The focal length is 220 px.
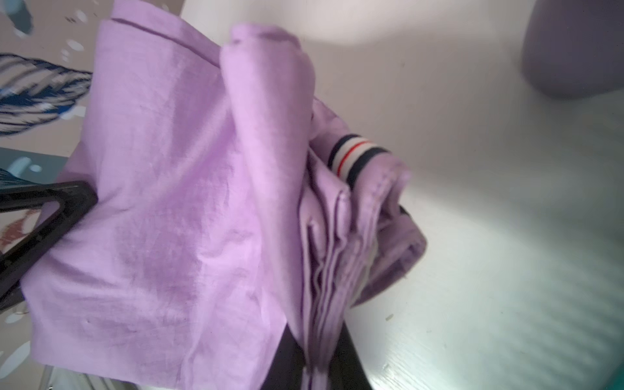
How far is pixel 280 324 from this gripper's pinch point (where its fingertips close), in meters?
0.015

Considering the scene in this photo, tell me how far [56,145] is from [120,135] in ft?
1.071

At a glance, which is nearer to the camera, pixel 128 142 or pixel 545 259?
pixel 128 142

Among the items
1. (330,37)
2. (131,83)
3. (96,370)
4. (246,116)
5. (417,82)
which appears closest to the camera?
(246,116)

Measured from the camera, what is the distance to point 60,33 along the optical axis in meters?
0.278

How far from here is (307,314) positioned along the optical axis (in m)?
0.066

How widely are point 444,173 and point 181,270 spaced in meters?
0.197

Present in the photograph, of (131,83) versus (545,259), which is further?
(545,259)

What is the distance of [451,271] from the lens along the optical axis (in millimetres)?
164

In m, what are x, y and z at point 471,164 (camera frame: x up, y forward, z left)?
(0.020, 0.164, -0.120)

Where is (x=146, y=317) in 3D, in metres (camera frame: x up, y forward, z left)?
(-0.073, 0.137, 0.104)

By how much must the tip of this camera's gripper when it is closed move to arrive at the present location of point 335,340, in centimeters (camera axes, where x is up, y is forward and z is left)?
(0.7, -2.6, -0.7)

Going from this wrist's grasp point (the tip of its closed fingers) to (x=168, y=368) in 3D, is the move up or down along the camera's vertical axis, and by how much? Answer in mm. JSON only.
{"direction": "down", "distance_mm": 52}

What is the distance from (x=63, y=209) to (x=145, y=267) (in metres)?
0.053

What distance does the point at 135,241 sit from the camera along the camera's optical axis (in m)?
0.131

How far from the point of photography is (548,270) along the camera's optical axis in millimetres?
143

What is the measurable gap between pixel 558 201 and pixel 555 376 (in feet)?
0.340

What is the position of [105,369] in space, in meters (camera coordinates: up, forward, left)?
(-0.102, 0.135, 0.128)

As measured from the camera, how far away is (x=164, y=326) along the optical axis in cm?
13.9

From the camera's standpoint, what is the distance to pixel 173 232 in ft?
0.439

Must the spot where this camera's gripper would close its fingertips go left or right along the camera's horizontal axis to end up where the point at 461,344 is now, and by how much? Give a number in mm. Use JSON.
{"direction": "right", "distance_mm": 108}

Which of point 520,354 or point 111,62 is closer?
point 111,62

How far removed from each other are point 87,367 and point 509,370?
10.70 inches

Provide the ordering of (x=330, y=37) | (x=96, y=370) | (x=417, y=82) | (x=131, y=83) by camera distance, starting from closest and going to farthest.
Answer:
(x=131, y=83) → (x=96, y=370) → (x=417, y=82) → (x=330, y=37)

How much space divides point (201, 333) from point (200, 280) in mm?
30

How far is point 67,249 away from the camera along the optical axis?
13.2 cm

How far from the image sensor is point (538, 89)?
0.495 ft
